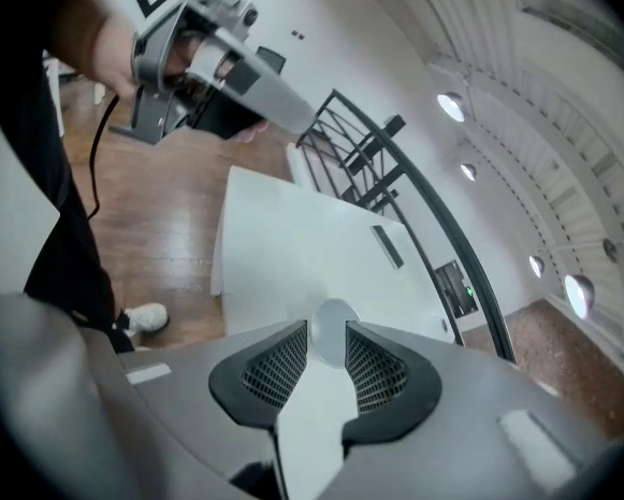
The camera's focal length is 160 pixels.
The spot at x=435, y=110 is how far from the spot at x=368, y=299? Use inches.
Roughly 201.5in.

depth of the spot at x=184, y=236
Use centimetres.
Roughly 90.2cm.

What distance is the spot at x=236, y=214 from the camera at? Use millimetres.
Roughly 259mm.

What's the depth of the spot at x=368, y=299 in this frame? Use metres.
Roughly 0.335m.

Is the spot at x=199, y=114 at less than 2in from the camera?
No.

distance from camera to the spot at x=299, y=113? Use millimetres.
Roughly 98mm.

